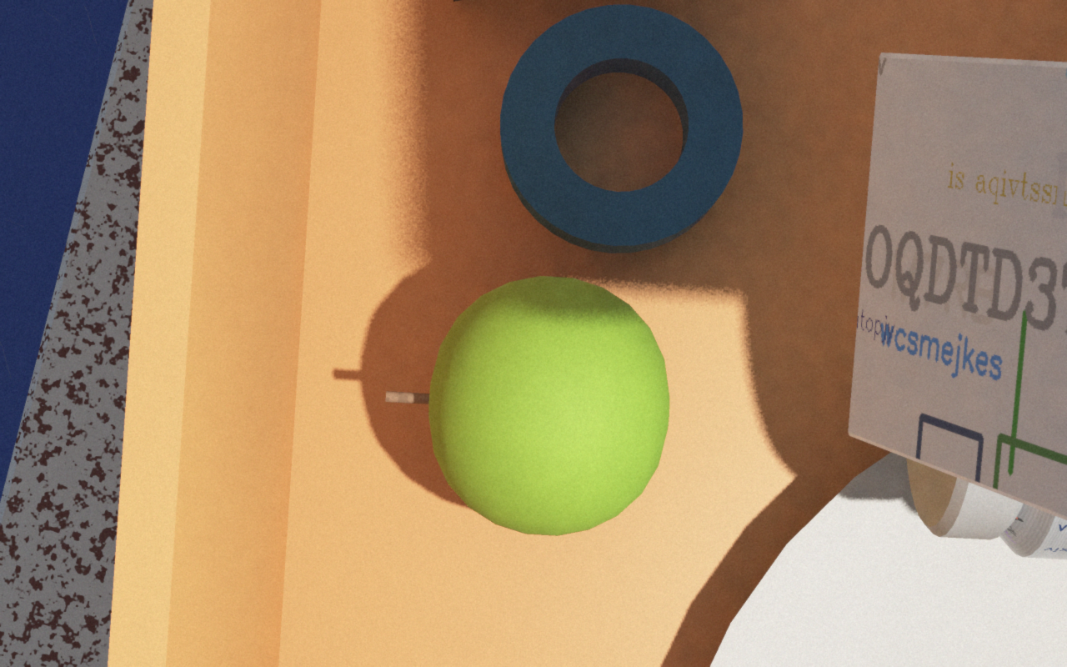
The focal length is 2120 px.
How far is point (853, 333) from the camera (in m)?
0.52
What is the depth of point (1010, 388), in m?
0.31
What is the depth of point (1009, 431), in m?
0.31
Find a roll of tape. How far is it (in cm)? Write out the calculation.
Pixel: (650, 58)
Edges: (500, 128), (742, 128)
Apparent size = 742 - 500 = 242 px
Real size ≈ 5.7 cm
Distance = focal length * real size / apparent size = 2120 * 5.7 / 242 = 49.9 cm
